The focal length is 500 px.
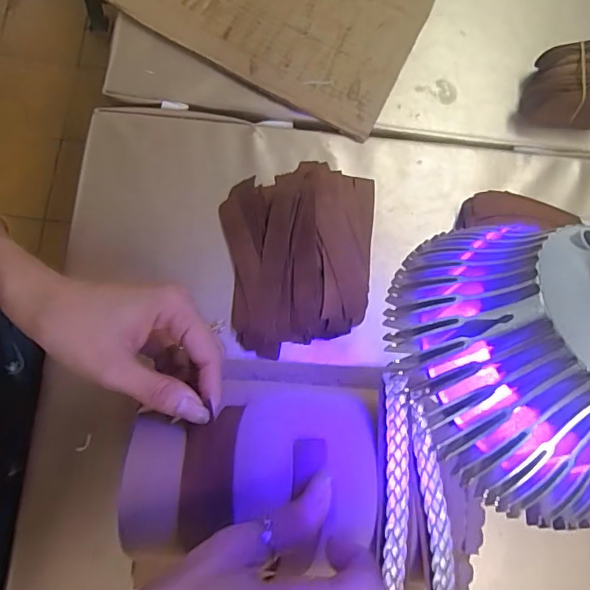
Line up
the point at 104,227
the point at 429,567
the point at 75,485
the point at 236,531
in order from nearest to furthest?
the point at 236,531 → the point at 429,567 → the point at 75,485 → the point at 104,227

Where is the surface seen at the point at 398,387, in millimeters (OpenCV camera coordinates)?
(63, 55, 312)

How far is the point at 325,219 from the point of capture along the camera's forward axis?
1.285 feet

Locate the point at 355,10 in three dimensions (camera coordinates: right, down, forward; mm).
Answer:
(56, -264, 444)

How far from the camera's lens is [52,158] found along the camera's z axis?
109.9cm

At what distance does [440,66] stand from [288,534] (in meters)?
0.405

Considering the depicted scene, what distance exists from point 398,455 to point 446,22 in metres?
0.389

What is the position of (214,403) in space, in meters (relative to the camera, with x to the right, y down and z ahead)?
(-0.045, 0.060, 0.288)

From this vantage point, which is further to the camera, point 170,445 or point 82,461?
point 82,461

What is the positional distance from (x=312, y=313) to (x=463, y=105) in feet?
0.804

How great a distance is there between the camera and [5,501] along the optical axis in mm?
428

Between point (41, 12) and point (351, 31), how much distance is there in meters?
1.025

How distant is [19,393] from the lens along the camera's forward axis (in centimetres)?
43.6

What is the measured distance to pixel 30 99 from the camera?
3.618 ft

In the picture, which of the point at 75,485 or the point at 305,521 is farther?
the point at 75,485

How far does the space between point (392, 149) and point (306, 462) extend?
0.904 ft

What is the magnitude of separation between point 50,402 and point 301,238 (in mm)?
227

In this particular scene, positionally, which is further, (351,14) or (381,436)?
(351,14)

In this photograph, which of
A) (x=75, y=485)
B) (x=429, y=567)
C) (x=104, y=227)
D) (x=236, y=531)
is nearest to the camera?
(x=236, y=531)

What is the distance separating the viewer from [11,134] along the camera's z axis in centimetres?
109.9

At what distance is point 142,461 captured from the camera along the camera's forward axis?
0.283 metres

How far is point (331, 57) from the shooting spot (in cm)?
43.6

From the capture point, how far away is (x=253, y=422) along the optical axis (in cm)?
31.5
